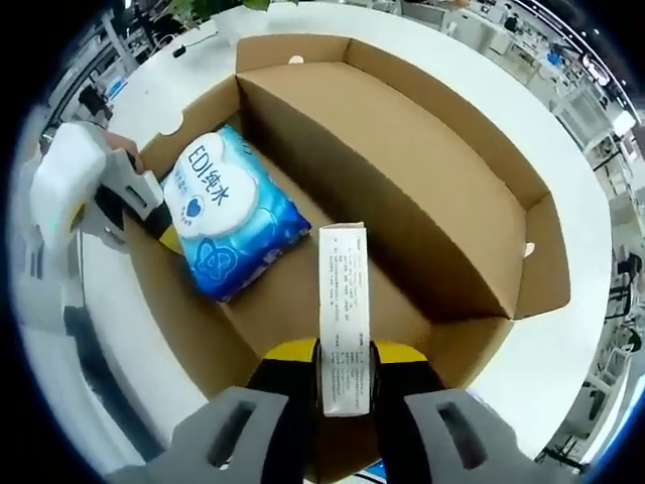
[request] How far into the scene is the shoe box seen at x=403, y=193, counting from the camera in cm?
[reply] Approximately 10.2 cm.
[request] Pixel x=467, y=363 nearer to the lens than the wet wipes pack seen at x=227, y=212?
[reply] Yes.
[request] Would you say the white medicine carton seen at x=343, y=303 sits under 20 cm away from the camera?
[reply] Yes.
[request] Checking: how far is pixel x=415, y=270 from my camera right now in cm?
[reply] Approximately 14.6 cm.
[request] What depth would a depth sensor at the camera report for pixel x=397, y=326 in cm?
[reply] Approximately 16.9 cm.
